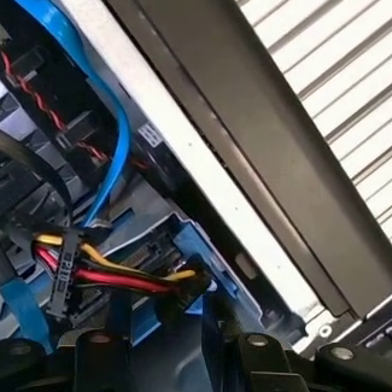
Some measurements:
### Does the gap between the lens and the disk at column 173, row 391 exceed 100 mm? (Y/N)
Y

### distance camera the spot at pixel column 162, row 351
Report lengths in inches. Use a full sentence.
The camera is separated from the spot at pixel column 162, row 351 by 9.4 in.

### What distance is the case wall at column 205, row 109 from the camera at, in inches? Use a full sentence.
Measured from the camera, the case wall at column 205, row 109 is 6.2 in away.

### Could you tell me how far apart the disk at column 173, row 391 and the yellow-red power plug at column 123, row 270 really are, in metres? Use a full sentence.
As the crow flies, the disk at column 173, row 391 to the yellow-red power plug at column 123, row 270 is 0.100 m.

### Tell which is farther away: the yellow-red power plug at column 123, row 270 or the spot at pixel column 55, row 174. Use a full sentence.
Out of the yellow-red power plug at column 123, row 270 and the spot at pixel column 55, row 174, the one further from the camera is the spot at pixel column 55, row 174.

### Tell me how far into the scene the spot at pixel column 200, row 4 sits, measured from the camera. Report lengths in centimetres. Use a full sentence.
The distance between the lens and the spot at pixel column 200, row 4 is 15.0 cm.

